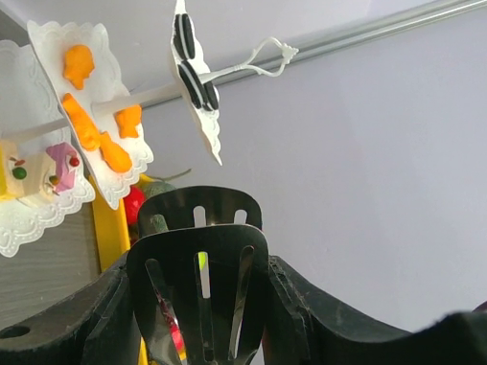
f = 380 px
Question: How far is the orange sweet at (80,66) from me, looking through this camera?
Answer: 41.1 centimetres

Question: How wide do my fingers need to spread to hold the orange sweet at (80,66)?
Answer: 3.3 centimetres

